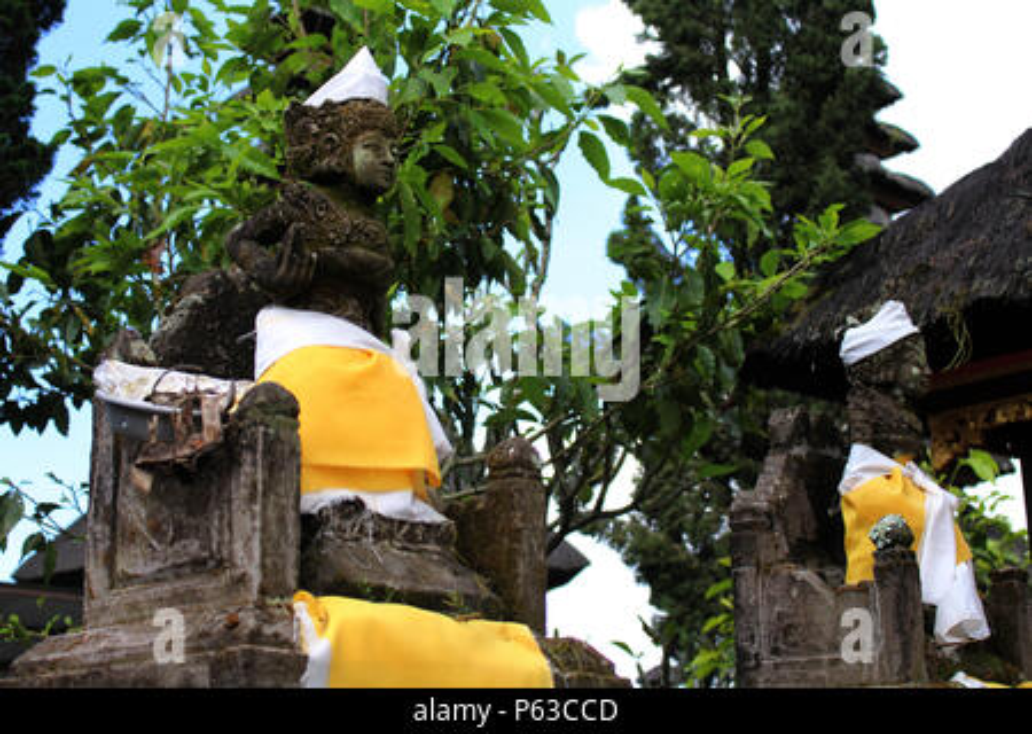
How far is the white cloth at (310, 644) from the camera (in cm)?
350.4
